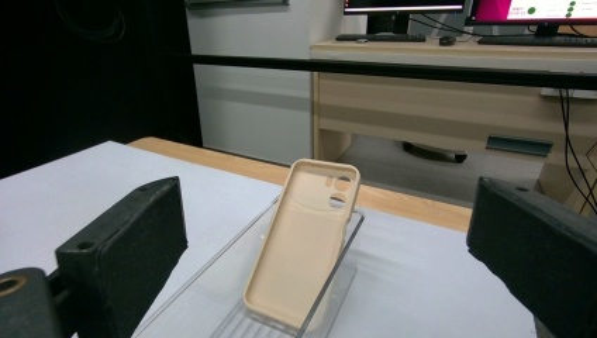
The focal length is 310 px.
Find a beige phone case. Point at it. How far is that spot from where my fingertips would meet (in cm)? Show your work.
Where the fingertips would meet: pixel (321, 186), depth ≈ 11.2 cm
Beige phone case: pixel (303, 244), depth ≈ 30.7 cm
Forward = object depth − fingertip depth = 30.7 − 11.2 = 19.5 cm
Right of the fingertips ≈ -0.3 cm
Down from the fingertips ≈ 7.0 cm
Total distance = √(forward² + right² + down²) = √(19.5² + (-0.3)² + 7.0²) = 20.7 cm
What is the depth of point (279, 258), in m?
0.304
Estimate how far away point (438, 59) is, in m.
1.182
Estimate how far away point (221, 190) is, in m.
0.501
